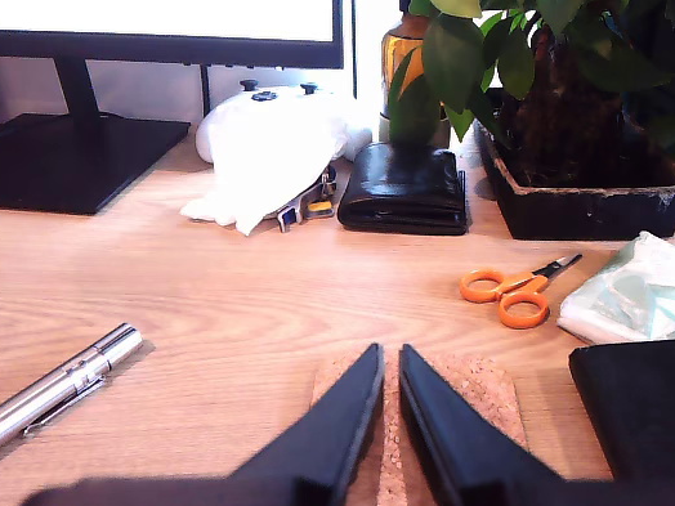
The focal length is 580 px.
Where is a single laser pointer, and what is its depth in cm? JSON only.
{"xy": [49, 394], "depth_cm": 27.2}
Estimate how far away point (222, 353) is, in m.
0.313
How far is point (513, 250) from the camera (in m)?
0.401
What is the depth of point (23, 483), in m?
0.246
